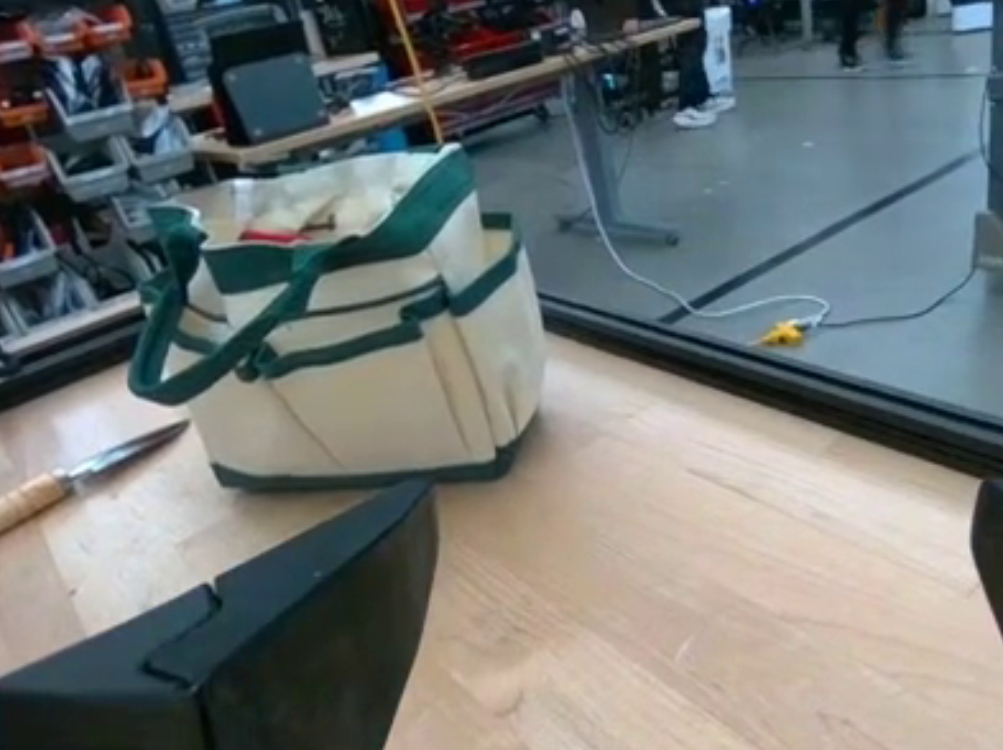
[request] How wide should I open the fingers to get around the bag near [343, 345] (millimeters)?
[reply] 177
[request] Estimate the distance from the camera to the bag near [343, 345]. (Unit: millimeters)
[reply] 354
